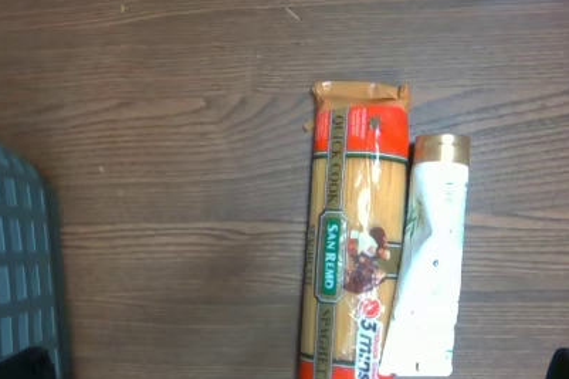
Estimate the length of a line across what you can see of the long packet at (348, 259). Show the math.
True size ≈ 7.9 cm
Edge pixels: (307, 257), (398, 262)
Size in pixels = √((398 − 307)² + (262 − 257)²) = 91 px
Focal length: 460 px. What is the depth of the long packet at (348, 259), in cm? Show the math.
Depth = focal length × true size ÷ size in pixels = 460 × 7.9 ÷ 91 = 39.9 cm
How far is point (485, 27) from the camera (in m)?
0.445
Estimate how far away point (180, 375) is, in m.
0.436
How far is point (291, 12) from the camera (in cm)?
45.7
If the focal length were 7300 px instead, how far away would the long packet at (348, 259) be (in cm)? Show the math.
Depth = focal length × true size ÷ size in pixels = 7300 × 7.9 ÷ 91 = 633.7 cm
